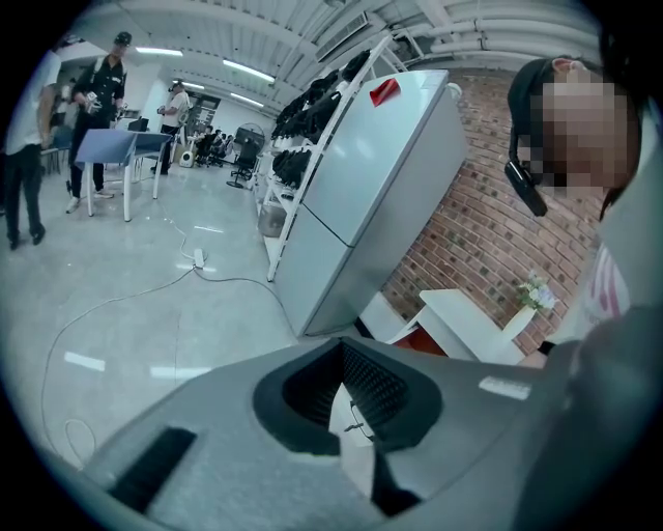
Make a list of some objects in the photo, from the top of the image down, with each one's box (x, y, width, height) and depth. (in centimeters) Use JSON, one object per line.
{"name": "white metal shelf", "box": [263, 35, 129, 246], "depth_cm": 135.2}
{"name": "silver refrigerator", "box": [275, 71, 192, 265], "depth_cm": 48.1}
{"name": "black office chair", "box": [227, 139, 32, 50], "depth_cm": 368.3}
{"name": "black office chair", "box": [207, 142, 19, 25], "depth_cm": 377.1}
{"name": "white power strip", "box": [194, 248, 10, 21], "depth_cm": 99.7}
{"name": "white side table", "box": [387, 289, 137, 75], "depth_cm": 33.0}

